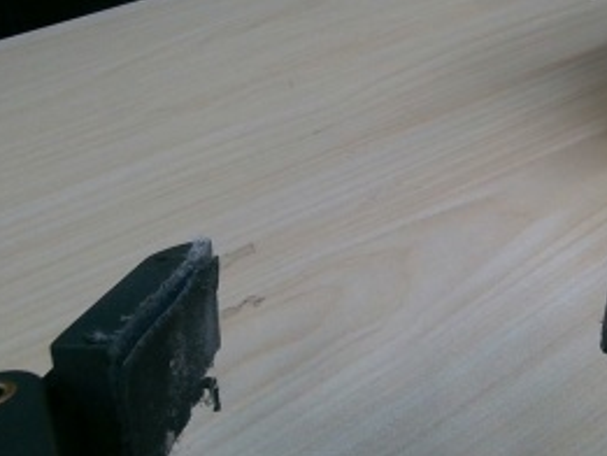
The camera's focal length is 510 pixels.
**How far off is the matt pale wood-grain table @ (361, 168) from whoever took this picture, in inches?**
9.4

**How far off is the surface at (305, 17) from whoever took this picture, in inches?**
14.3

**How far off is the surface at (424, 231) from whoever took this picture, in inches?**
8.1

